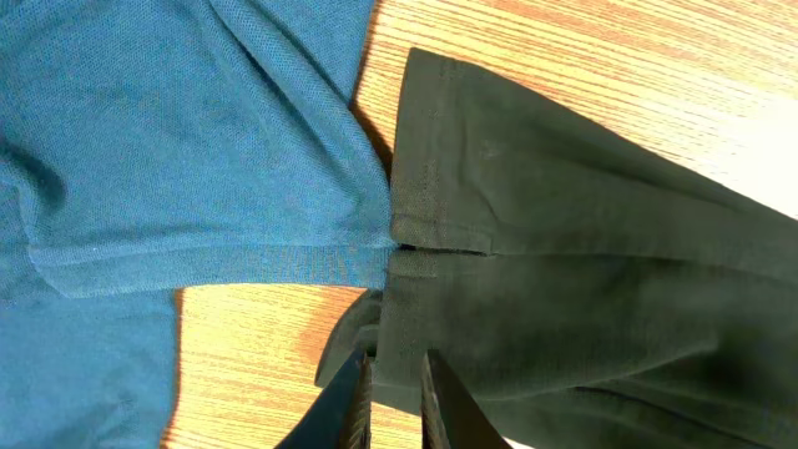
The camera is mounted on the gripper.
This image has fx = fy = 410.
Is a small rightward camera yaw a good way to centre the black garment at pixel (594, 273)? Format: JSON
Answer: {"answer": "yes"}
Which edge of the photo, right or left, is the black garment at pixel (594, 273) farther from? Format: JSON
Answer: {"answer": "left"}
